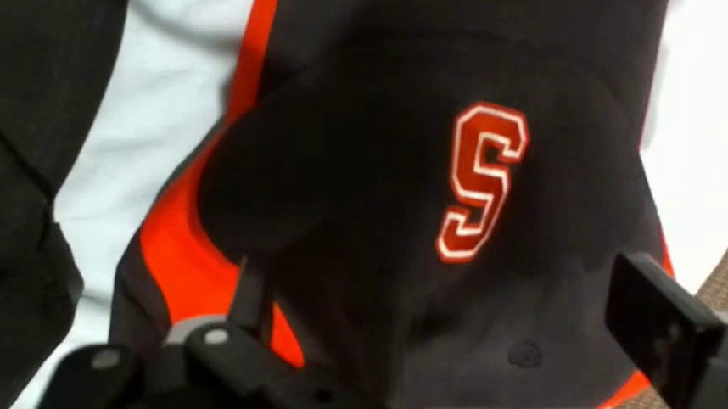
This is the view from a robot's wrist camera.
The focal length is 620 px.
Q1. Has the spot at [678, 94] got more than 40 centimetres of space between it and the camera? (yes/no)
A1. No.

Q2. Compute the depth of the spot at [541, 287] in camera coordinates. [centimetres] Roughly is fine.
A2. Roughly 18 centimetres.

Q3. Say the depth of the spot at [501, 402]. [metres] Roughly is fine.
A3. Roughly 0.19 metres.

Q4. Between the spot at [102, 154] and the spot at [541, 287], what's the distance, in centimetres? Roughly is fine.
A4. Roughly 16 centimetres.

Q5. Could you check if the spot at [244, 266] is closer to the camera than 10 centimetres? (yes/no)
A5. No.

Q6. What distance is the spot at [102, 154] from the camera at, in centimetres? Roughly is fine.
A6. Roughly 22 centimetres.

